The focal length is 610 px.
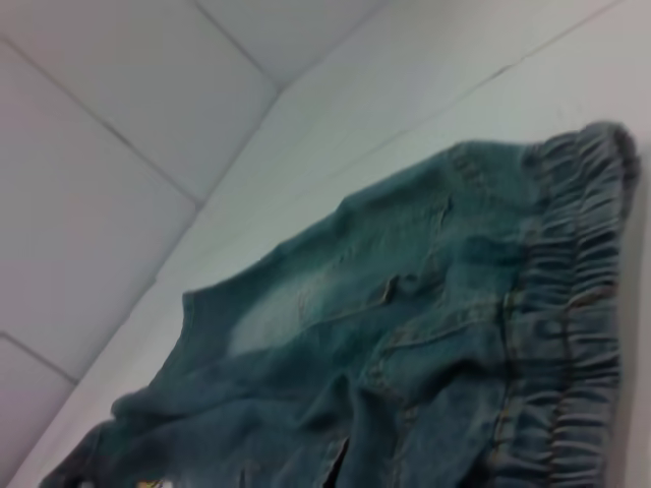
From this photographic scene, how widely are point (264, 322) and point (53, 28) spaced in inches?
31.99

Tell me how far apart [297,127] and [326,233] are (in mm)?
563

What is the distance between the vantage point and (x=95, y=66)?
1.097 m

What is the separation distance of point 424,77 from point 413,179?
12.11 inches

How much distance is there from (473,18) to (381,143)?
0.198m

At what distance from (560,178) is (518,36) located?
30.2cm

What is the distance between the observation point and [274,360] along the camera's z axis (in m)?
0.425

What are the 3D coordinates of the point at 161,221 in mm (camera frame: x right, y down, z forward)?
(-302, -44, 1101)

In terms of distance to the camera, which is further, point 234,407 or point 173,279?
point 173,279

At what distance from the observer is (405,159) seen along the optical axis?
561 millimetres

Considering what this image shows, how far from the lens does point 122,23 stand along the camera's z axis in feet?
3.799

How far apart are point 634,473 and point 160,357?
0.589 m

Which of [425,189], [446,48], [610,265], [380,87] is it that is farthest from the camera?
[380,87]

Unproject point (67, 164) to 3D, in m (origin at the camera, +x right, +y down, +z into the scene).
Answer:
(-0.430, -0.134, 1.016)

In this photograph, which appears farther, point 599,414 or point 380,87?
point 380,87

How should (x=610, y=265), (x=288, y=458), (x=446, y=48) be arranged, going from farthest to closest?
(x=446, y=48)
(x=288, y=458)
(x=610, y=265)

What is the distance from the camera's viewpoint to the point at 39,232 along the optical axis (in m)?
0.960

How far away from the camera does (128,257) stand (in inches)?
41.08

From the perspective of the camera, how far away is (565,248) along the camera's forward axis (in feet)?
0.901

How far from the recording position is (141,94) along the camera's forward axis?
3.747 ft

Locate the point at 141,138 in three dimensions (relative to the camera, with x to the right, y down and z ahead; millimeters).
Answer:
(-340, -194, 1117)

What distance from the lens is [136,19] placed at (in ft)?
3.876

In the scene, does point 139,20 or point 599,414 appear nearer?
point 599,414
